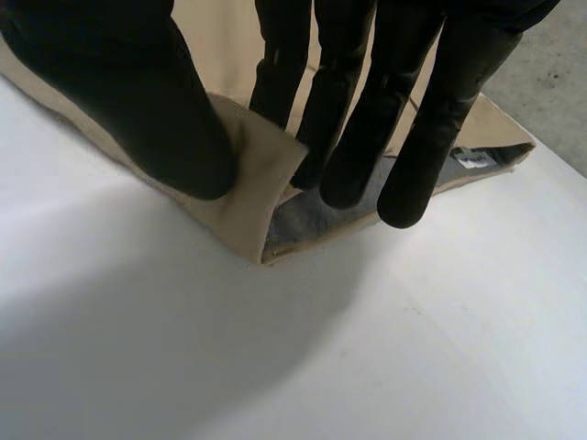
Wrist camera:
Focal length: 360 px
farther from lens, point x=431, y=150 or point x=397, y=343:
point x=397, y=343
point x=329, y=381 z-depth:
4.8 inches
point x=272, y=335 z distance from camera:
4.8 inches
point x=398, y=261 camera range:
7.0 inches
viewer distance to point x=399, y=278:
6.7 inches
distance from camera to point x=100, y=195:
5.1 inches
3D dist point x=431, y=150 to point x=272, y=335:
3.1 inches
